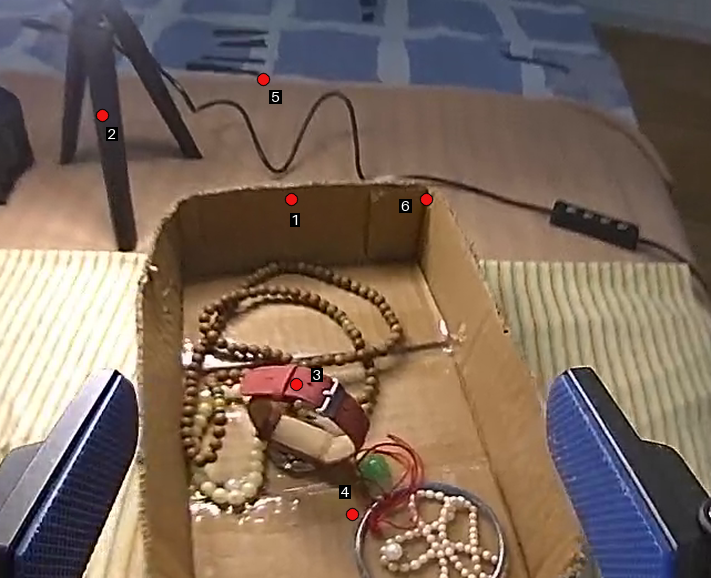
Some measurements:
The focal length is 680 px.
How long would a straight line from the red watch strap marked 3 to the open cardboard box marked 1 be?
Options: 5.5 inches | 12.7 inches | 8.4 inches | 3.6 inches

5.5 inches

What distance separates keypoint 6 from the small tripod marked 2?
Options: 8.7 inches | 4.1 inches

8.7 inches

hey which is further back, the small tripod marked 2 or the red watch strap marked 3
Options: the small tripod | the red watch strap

the small tripod

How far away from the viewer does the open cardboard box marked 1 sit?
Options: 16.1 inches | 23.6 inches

16.1 inches

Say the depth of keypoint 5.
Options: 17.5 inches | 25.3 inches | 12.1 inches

25.3 inches

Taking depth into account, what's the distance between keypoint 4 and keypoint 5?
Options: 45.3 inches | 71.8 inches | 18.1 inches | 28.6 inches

18.1 inches

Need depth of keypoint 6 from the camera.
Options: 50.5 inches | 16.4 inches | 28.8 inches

16.4 inches

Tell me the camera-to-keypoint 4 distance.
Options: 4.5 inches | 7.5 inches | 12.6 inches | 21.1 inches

12.6 inches

